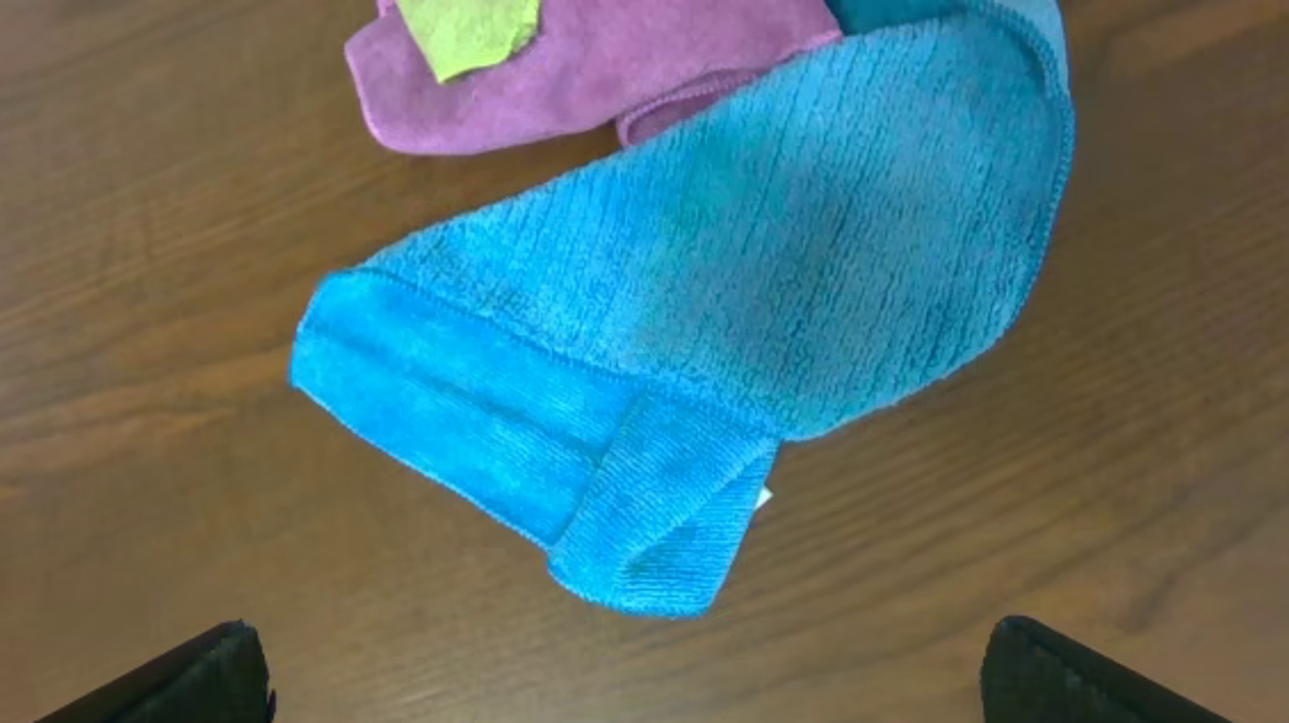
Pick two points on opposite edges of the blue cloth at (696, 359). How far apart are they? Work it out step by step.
Actual size ≈ 23.9 cm
Opposite edges: (436, 479), (1058, 194)
Apparent size = √((1058 - 436)² + (479 - 194)²) = 684 px
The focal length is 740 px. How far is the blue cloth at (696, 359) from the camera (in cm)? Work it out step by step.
Distance = focal length · actual size / apparent size = 740 · 23.9 / 684 = 25.9 cm
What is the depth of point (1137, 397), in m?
0.244
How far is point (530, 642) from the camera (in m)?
0.266
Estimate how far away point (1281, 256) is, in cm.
24.4
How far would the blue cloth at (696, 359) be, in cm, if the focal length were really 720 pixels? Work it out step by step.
Distance = focal length · actual size / apparent size = 720 · 23.9 / 684 = 25.2 cm
